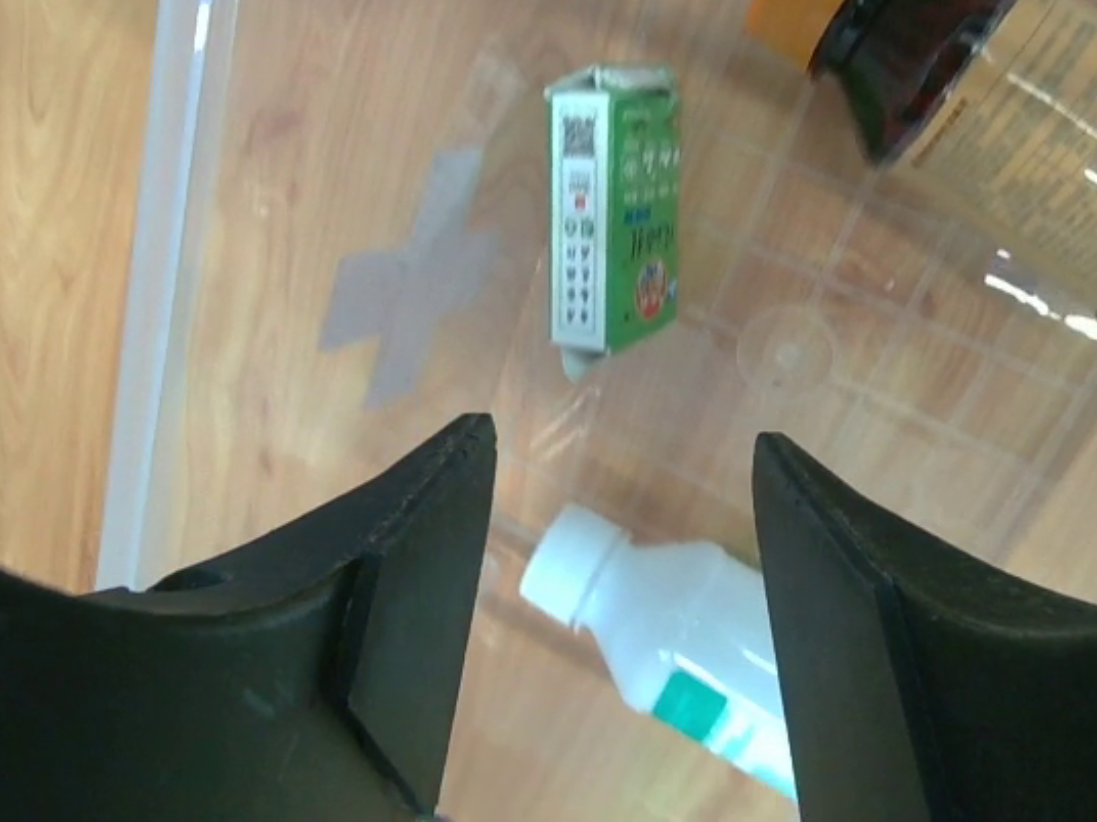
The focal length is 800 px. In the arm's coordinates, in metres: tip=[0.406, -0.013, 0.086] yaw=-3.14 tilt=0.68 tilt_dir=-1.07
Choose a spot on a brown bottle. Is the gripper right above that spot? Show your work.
Brown bottle: at (1065, 135)
Where the gripper would land: (723, 339)
Offset right in the picture ≈ 0.069 m
Offset up in the picture ≈ 0.057 m
Picture right, in the arm's axes = (cos(yaw), sin(yaw)) = (cos(-3.14), sin(-3.14)) = (-1.000, -0.002)
Picture up, in the arm's axes = (-sin(yaw), cos(yaw)) = (0.002, -1.000)
Move = offset right · picture right + offset up · picture up = 0.069 · (-1.000, -0.002) + 0.057 · (0.002, -1.000) = (-0.069, -0.057) m
Goal = tip + move = (0.406, -0.013) + (-0.069, -0.057) = (0.337, -0.070) m
Length of the move = √((-0.069)² + (-0.057)²) = 0.089 m
Lined up (within 0.02 m)? 0.089 ≥ 0.02, so no
